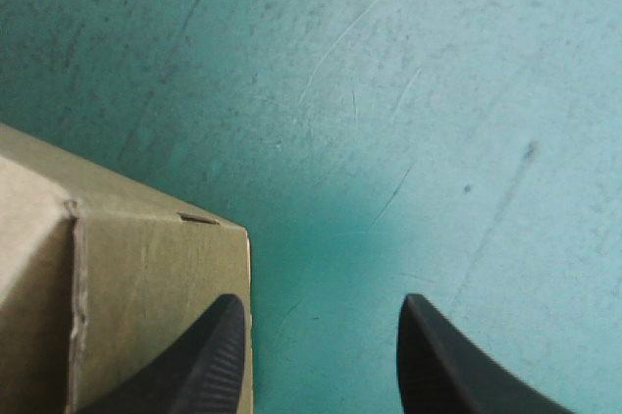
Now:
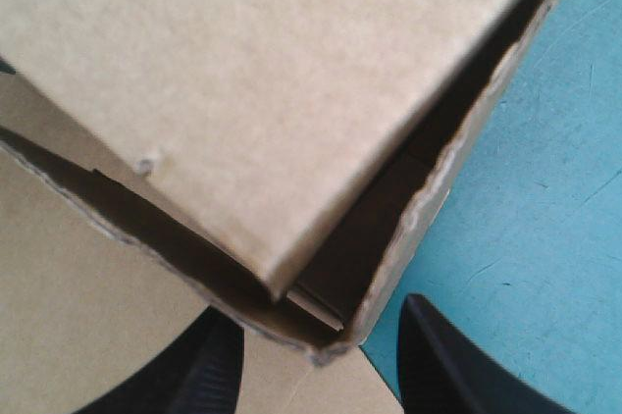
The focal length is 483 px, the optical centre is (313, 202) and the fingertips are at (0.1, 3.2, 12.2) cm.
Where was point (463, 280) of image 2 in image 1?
[276, 323]
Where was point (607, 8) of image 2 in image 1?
[357, 28]
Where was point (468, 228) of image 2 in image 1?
[270, 273]
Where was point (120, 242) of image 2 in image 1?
out of view
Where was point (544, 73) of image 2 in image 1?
[311, 105]
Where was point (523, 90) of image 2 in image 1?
[294, 127]
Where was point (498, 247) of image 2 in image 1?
[301, 286]
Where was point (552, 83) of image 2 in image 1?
[320, 116]
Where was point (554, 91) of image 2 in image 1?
[323, 123]
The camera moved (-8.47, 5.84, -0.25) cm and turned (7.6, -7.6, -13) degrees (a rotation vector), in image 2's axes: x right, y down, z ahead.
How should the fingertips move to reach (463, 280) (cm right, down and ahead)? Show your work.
In image 1: (276, 323)
Lens distortion: small
Corrected for the turn = (276, 323) rotated by (-7.6, 7.6, 13) degrees = (305, 388)
Shift in x = 305 - 463 = -158 px
Pixels from centre = 305 - 313 = -8 px
Depth = (focal length · move right - pixels from centre · move ahead) / shift = (483 · (-8.47) - (-8) · (-0.25)) / (-158) = (-4091.01 - 2) / (-158) = -4093.01 / (-158) = 25.9 cm
Right of the camera = (x - centre x) · depth / focal length = (463 - 313) · 25.9 / 483 = 8.0 cm
Down from the camera = (y - centre y) · depth / focal length = (280 - 202) · 25.9 / 483 = 4.2 cm
Offset = (right, down, depth) - fingertips = (8.0, 4.2, 25.9) - (0.1, 3.2, 12.2) = (7.9, 1.0, 13.7) cm
Between the fingers? no
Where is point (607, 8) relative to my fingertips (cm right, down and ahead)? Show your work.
In image 1: (357, 28)
Lens distortion: small
Corrected for the turn = (357, 28) rotated by (-7.6, 7.6, 13) degrees = (450, 115)
Shift in x = 450 - 607 = -157 px
Pixels from centre = 450 - 313 = 137 px
Depth = (focal length · move right - pixels from centre · move ahead) / shift = (483 · (-8.47) - 137 · (-0.25)) / (-157) = (-4091.01 - (-34.25)) / (-157) = -4056.76 / (-157) = 25.8 cm
Right of the camera ≈ 15.5 cm
Down from the camera ≈ -10.3 cm
Offset = (right, down, depth) - fingertips = (15.5, -10.3, 25.8) - (0.1, 3.2, 12.2) = (15.4, -13.5, 13.6) cm
Between the fingers? no
